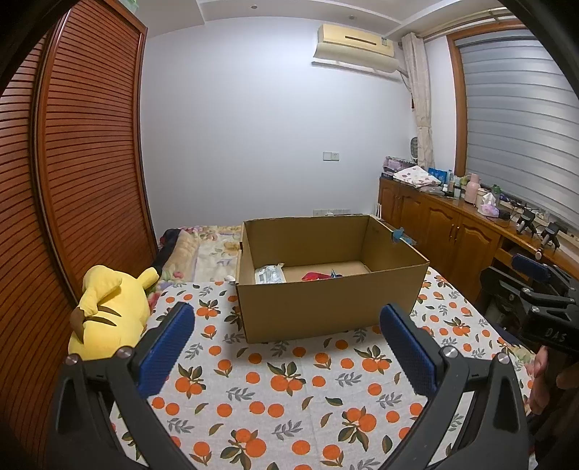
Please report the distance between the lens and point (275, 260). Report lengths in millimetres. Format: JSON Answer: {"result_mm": 524}
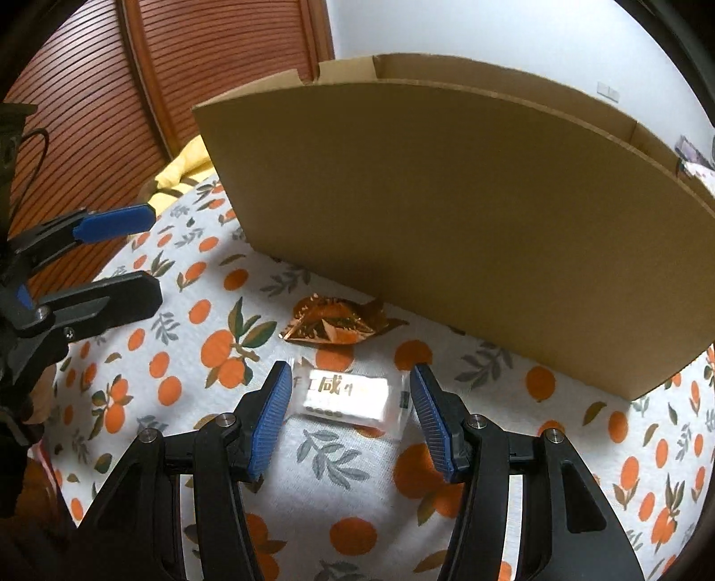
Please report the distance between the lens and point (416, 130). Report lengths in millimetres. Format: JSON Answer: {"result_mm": 72}
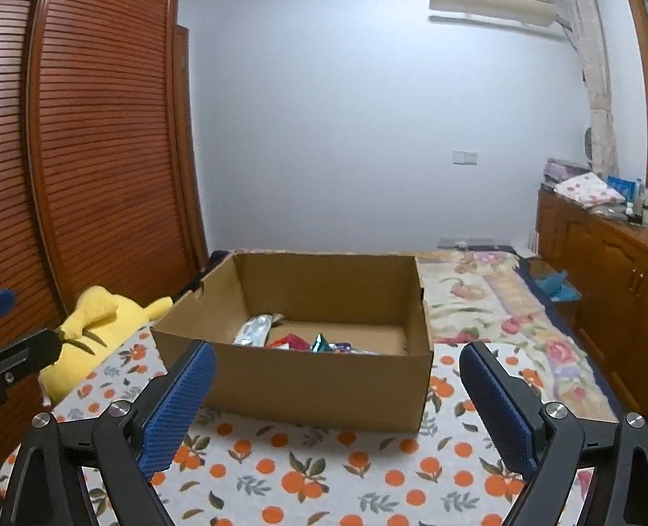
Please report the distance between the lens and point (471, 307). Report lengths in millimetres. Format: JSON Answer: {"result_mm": 1031}
